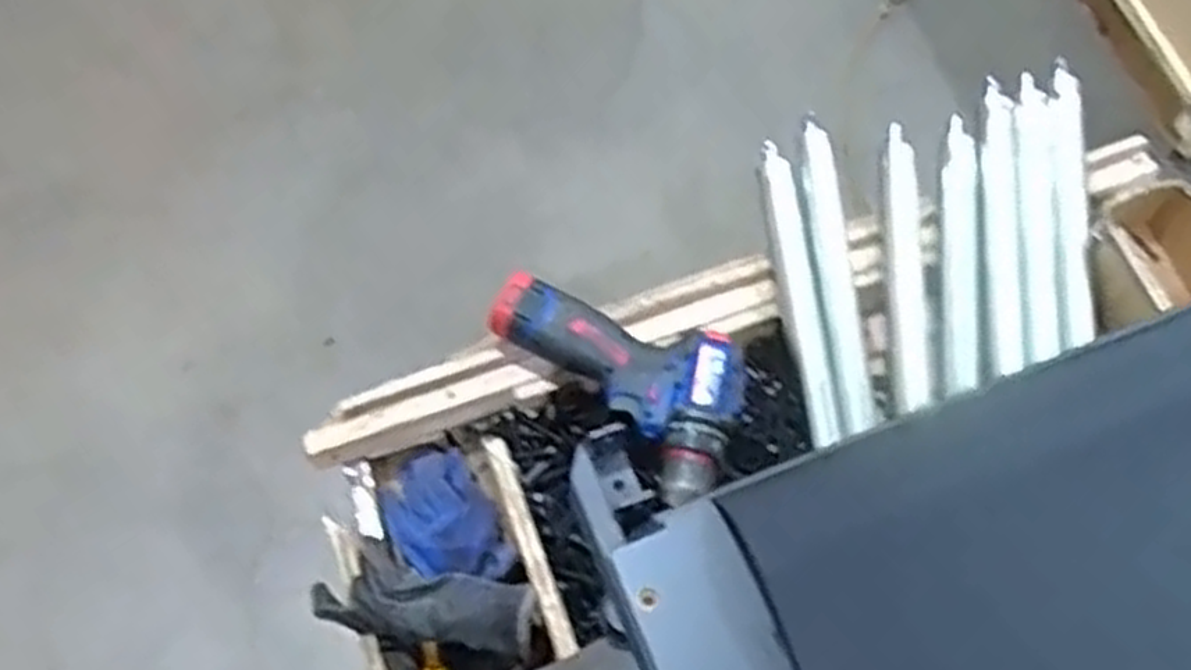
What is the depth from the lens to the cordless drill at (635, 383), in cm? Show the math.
Edges: (510, 277), (718, 481)
True size parallel to the image plane ≈ 22.5 cm
Size in the image = sqrt((718 - 510)^2 + (481 - 277)^2) = 291 px
Focal length ≈ 1070 px
Distance from the camera = focal length * true size / size in the image = 1070 * 22.5 / 291 = 82.7 cm
